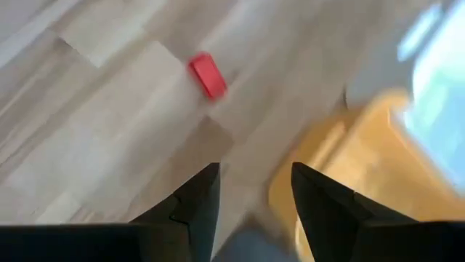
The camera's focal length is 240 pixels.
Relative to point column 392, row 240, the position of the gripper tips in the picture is higher.
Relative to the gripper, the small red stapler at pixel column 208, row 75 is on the left.
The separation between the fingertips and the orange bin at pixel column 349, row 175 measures 0.191 m.
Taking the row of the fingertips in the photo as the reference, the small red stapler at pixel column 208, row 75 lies above it.
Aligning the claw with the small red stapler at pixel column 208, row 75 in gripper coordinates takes 0.034 m left and 0.030 m up.
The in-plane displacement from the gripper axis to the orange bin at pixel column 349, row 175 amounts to 0.114 m right and 0.081 m down.
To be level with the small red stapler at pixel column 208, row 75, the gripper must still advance 0.102 m.
